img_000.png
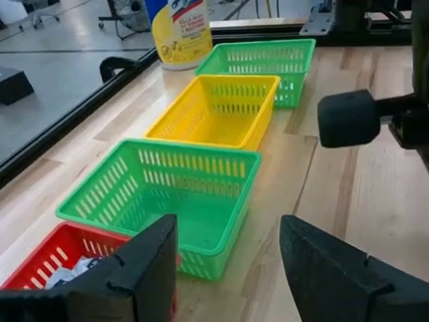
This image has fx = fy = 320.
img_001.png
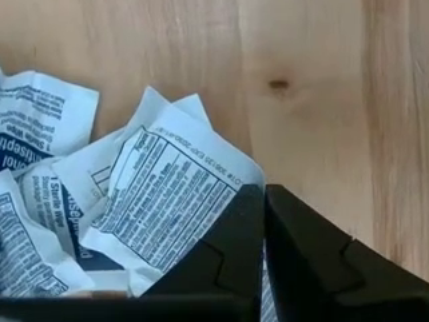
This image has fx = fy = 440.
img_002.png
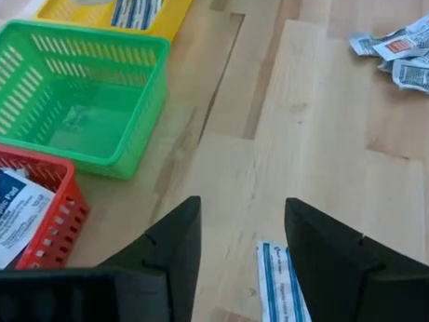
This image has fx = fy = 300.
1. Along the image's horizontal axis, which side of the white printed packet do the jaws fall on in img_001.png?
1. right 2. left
1
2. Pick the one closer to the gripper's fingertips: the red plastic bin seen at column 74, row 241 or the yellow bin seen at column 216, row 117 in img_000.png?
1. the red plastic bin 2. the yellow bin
1
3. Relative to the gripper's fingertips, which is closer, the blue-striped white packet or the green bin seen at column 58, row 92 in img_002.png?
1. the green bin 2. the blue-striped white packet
2
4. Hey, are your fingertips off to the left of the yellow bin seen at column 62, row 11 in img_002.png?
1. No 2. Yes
1
